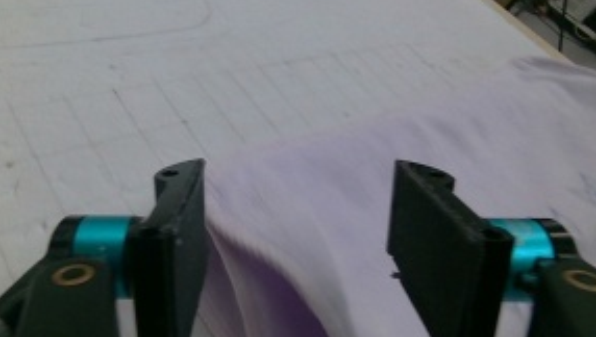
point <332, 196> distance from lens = 0.191 m
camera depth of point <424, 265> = 0.090 m
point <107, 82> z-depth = 0.179 m
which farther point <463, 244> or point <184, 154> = Point <184, 154>
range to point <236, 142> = 0.189 m
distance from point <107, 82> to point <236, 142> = 0.058 m
